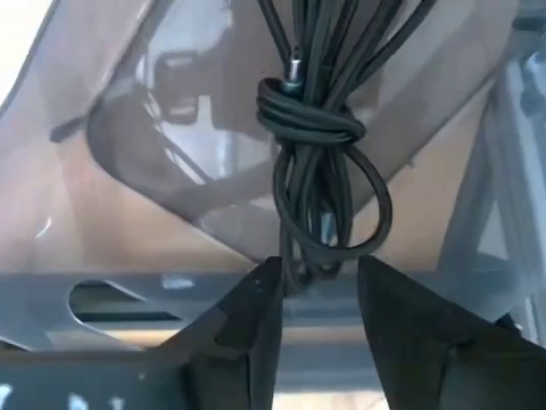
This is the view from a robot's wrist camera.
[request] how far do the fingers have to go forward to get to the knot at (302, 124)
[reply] Looks like 3.0 cm.
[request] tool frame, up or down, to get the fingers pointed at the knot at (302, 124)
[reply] Move the gripper up.
